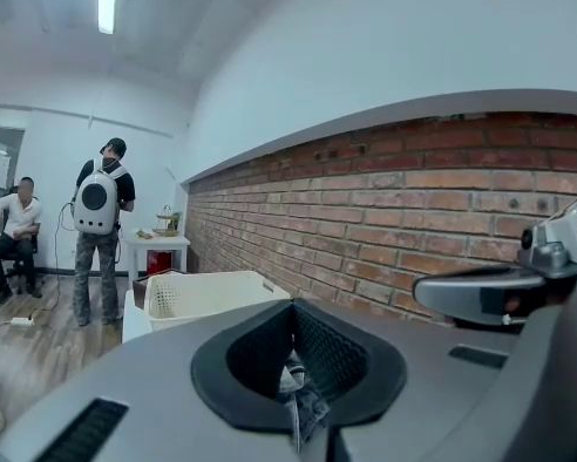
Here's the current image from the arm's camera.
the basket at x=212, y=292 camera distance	23 inches.
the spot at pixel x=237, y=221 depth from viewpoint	46 inches.
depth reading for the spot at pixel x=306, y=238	29 inches.
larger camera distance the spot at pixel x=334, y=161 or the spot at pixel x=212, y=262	The spot at pixel x=212, y=262.
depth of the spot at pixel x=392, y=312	18 inches.
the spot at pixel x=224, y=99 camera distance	48 inches.
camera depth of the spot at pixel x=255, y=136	31 inches.
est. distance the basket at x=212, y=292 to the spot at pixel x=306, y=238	16 inches.
